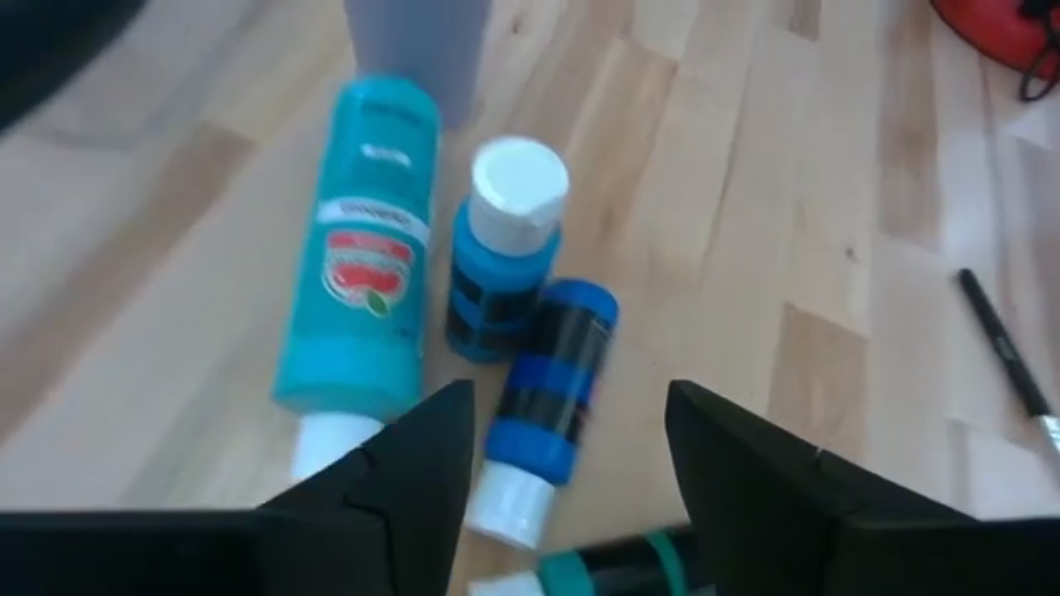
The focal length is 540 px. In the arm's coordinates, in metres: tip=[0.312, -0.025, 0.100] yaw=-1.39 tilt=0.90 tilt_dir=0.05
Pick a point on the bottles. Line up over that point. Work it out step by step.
Bottles: at (499, 249)
Spot straight below the gripper: (525, 483)
Offset right in the image ≈ -0.017 m
Offset up in the image ≈ 0.054 m
Image right, in the arm's axes = (cos(yaw), sin(yaw)) = (cos(-1.39), sin(-1.39)) = (0.180, -0.984)
Image up, in the arm's axes = (-sin(yaw), cos(yaw)) = (0.984, 0.180)
Move = offset right · image right + offset up · image up = -0.017 · (0.180, -0.984) + 0.054 · (0.984, 0.180) = (0.050, 0.026) m
Target = tip + move = (0.312, -0.025) + (0.050, 0.026) = (0.362, 0.001) m
Length of the move = √(0.050² + 0.026²) = 0.056 m
Lined up already (within 0.02 m)? 0.056 ≥ 0.02, so no
